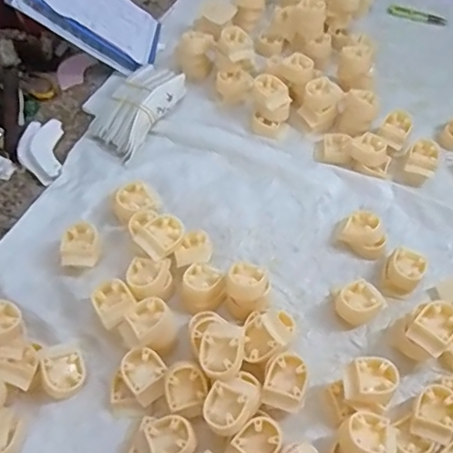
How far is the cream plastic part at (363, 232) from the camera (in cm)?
75.9
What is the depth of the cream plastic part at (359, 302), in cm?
69.7
